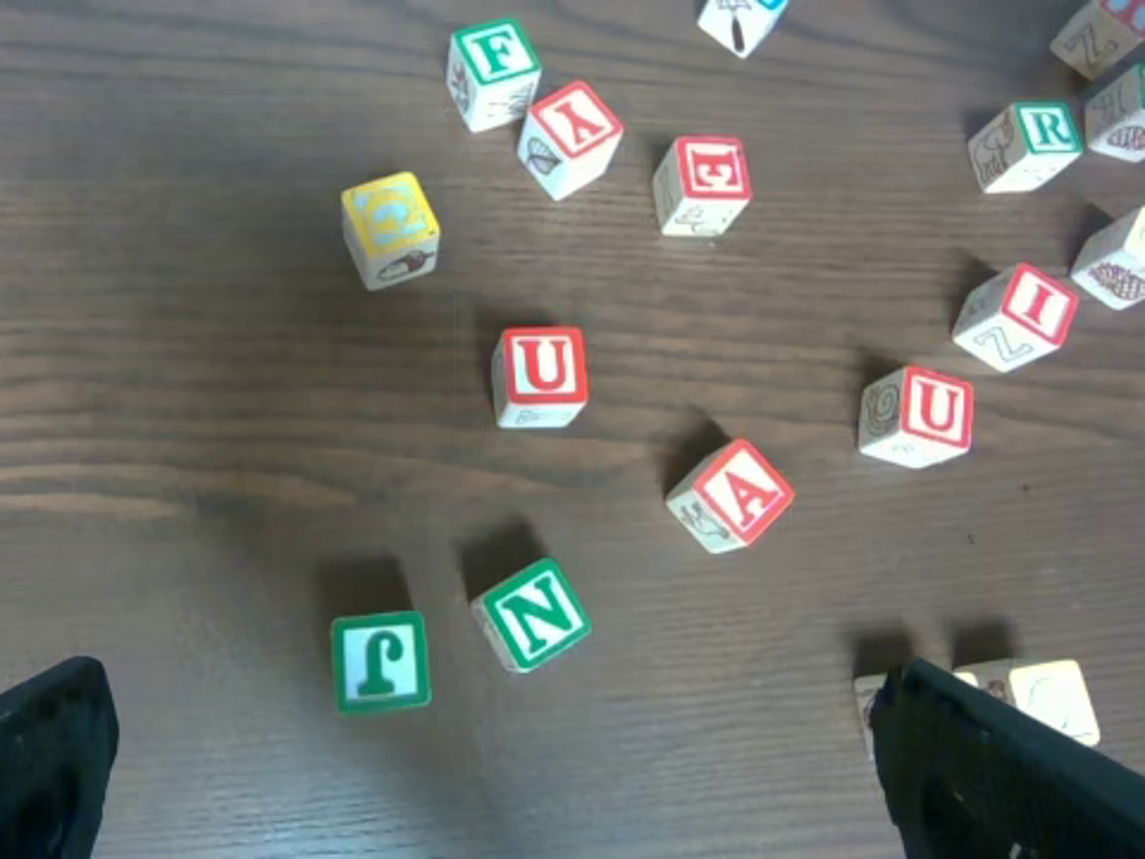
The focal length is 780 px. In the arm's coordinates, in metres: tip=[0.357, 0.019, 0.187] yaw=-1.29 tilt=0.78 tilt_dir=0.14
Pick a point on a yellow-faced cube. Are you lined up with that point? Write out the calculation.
Yellow-faced cube: pixel (390, 215)
Going straight down, the gripper lands at: (407, 691)
Offset right in the image ≈ -0.015 m
Offset up in the image ≈ 0.172 m
Image right, in the arm's axes = (cos(yaw), sin(yaw)) = (cos(-1.29), sin(-1.29)) = (0.277, -0.961)
Image up, in the arm's axes = (-sin(yaw), cos(yaw)) = (0.961, 0.277)
Move = offset right × image right + offset up × image up = -0.015 × (0.277, -0.961) + 0.172 × (0.961, 0.277) = (0.161, 0.062) m
Goal = tip + move = (0.357, 0.019) + (0.161, 0.062) = (0.518, 0.081) m
Distance to move = √(0.161² + 0.062²) = 0.173 m
Lined up (within 0.02 m)? 0.173 ≥ 0.02, so no
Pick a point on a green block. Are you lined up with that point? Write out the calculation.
Green block: pixel (378, 640)
Going straight down, the gripper lands at: (407, 691)
Offset right in the image ≈ -0.010 m
Offset up in the image ≈ 0.015 m
Image right, in the arm's axes = (cos(yaw), sin(yaw)) = (cos(-1.29), sin(-1.29)) = (0.277, -0.961)
Image up, in the arm's axes = (-sin(yaw), cos(yaw)) = (0.961, 0.277)
Move = offset right × image right + offset up × image up = -0.010 × (0.277, -0.961) + 0.015 × (0.961, 0.277) = (0.012, 0.014) m
Goal = tip + move = (0.357, 0.019) + (0.012, 0.014) = (0.369, 0.033) m
Distance to move = √(0.012² + 0.014²) = 0.018 m
Lined up (within 0.02 m)? 0.018 < 0.02, so yes
